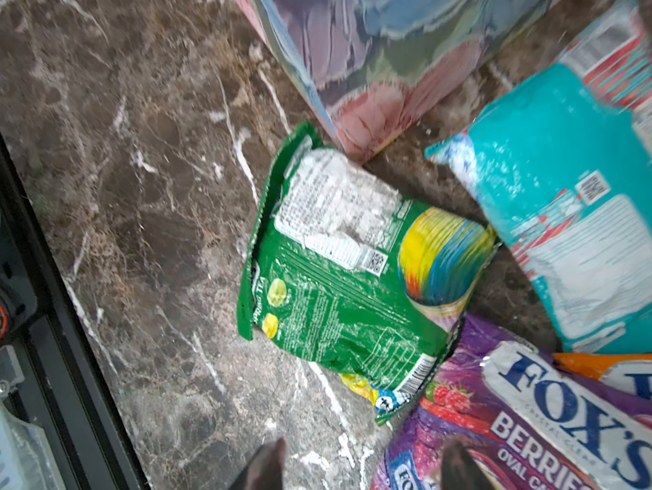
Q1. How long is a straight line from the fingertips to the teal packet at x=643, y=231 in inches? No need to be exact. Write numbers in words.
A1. Seven inches

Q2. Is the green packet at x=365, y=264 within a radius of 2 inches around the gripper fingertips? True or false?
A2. False

